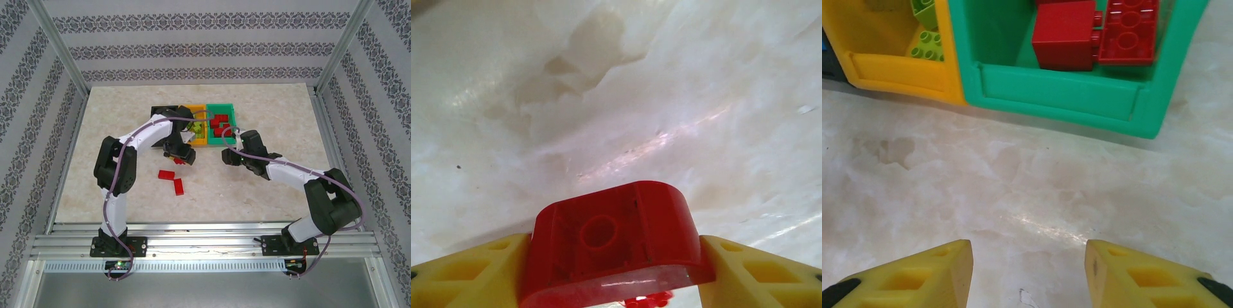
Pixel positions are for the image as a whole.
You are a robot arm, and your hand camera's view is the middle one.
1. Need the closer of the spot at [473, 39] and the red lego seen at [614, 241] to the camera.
The red lego seen at [614, 241]
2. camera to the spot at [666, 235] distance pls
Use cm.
7.6 centimeters
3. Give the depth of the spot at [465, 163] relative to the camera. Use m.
0.128 meters
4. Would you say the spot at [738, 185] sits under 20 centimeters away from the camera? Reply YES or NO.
YES
